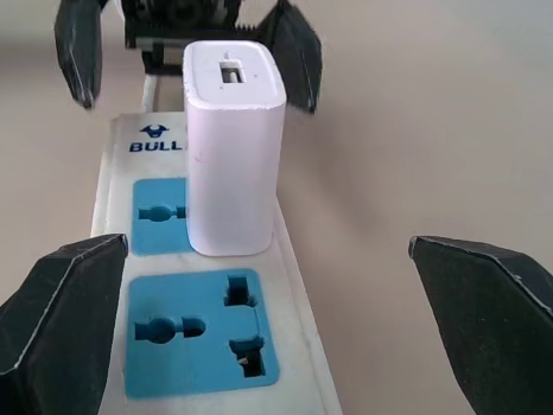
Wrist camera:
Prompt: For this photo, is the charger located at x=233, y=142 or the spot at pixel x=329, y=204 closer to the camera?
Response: charger located at x=233, y=142

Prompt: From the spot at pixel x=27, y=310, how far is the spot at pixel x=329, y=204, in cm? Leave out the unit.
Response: 15.9

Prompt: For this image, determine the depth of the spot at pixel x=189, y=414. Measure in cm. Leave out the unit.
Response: 10.2

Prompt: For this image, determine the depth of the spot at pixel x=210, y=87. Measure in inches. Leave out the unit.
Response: 4.5

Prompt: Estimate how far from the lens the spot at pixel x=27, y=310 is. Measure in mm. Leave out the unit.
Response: 61

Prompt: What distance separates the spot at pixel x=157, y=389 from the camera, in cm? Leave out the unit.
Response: 10.4

